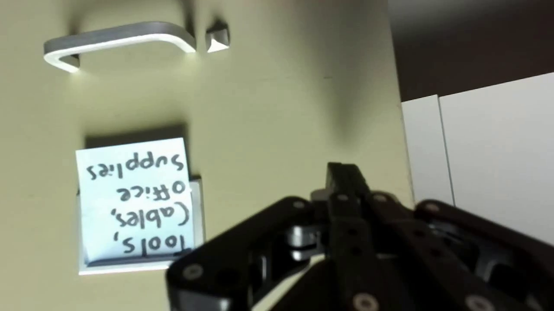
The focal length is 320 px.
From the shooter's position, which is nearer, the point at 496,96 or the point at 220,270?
the point at 220,270

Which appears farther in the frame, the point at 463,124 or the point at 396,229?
the point at 463,124

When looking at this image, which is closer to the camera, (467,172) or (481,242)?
(481,242)

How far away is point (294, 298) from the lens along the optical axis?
0.264ft

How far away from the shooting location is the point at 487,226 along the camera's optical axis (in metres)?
0.11

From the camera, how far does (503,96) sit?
0.76m

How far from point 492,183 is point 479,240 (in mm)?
814

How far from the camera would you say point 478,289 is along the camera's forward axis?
7.3cm

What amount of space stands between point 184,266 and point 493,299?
2.97 inches

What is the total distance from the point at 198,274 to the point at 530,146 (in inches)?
35.05

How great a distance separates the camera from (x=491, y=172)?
2.550 feet

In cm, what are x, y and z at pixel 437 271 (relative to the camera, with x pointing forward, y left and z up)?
(7.9, -3.9, -2.9)

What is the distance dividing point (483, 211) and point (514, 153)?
0.16 meters

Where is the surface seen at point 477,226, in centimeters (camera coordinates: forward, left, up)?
(10.8, -6.7, -2.4)

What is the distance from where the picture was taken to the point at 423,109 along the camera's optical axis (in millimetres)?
838

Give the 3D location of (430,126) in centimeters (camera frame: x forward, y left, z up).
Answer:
(83.4, -39.7, 7.8)

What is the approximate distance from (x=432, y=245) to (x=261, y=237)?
0.05m

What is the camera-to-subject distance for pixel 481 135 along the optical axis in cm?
78.1

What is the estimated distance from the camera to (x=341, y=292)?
0.237ft

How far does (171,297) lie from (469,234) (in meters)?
0.10

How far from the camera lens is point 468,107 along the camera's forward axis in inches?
31.10
